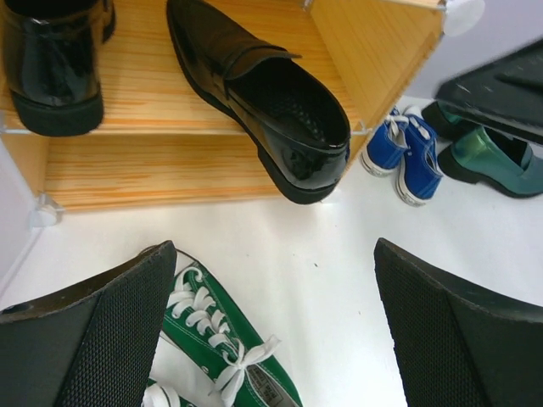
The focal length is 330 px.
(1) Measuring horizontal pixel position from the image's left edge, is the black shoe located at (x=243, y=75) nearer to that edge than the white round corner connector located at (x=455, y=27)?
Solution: yes
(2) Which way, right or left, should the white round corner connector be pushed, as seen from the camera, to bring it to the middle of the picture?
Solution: left
